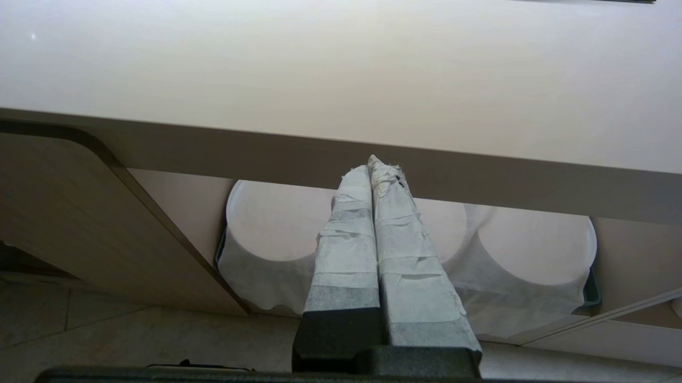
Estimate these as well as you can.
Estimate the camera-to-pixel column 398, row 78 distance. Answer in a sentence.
From the lens, pixel column 398, row 78 is about 33.0 cm away.
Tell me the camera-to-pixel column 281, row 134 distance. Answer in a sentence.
Pixel column 281, row 134 appears at a camera distance of 29.1 cm.
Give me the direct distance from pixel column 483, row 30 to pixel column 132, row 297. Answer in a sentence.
From pixel column 483, row 30 to pixel column 132, row 297 it is 110.4 cm.
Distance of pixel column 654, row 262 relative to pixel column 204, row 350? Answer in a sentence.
The distance separating pixel column 204, row 350 and pixel column 654, row 262 is roughly 110.0 cm.
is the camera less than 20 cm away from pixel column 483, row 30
No.
